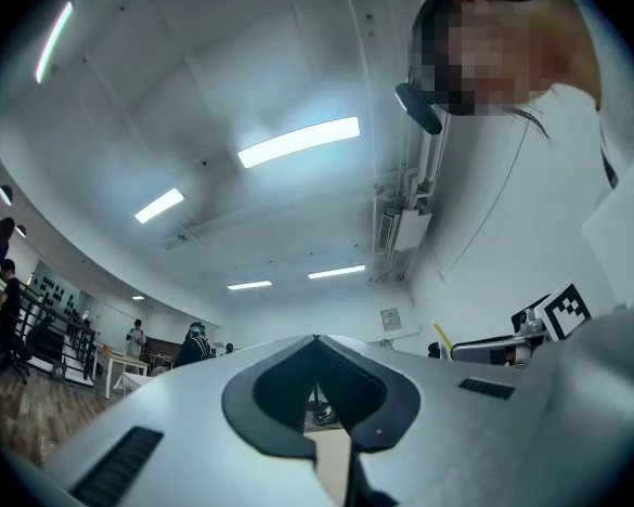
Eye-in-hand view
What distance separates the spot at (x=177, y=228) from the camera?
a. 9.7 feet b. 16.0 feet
a
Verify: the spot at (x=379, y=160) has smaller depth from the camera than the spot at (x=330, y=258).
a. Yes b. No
a
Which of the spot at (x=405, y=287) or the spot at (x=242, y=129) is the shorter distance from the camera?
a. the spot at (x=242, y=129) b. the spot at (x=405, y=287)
a
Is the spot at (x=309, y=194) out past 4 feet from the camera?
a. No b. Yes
b
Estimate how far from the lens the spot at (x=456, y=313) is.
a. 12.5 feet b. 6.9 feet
b
